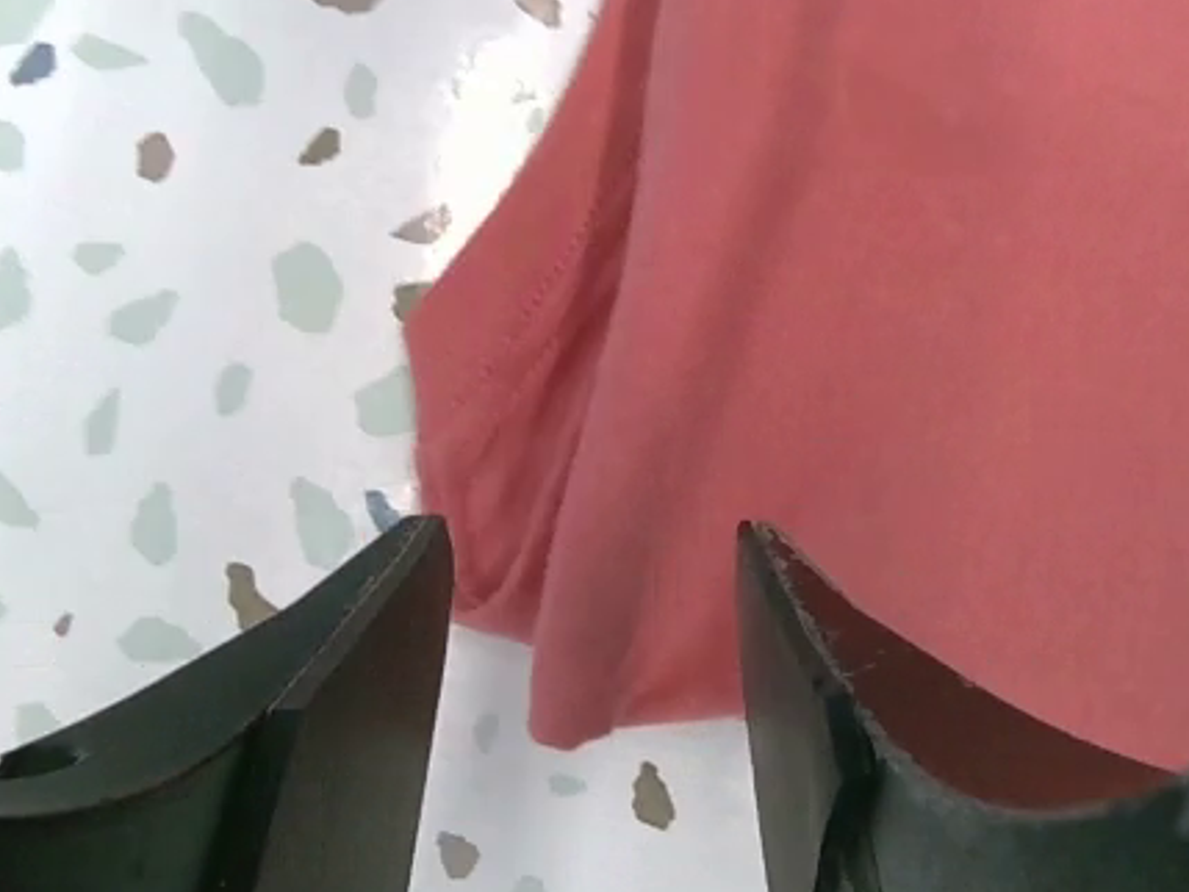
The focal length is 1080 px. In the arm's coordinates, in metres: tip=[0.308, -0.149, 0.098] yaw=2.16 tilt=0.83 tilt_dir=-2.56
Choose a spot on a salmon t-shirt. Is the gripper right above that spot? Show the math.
Salmon t-shirt: at (1010, 214)
Going straight down, the gripper lands at: (598, 491)
Error right in the picture ≈ 0.082 m
Error up in the picture ≈ 0.054 m
Picture right, in the arm's axes = (cos(yaw), sin(yaw)) = (cos(2.16), sin(2.16)) = (-0.556, 0.831)
Picture up, in the arm's axes = (-sin(yaw), cos(yaw)) = (-0.831, -0.556)
Move = error right · picture right + error up · picture up = 0.082 · (-0.556, 0.831) + 0.054 · (-0.831, -0.556) = (-0.090, 0.038) m
Goal = tip + move = (0.308, -0.149) + (-0.090, 0.038) = (0.218, -0.111) m
Length of the move = √((-0.090)² + 0.038²) = 0.098 m
Lined up (within 0.02 m)? 0.098 ≥ 0.02, so no
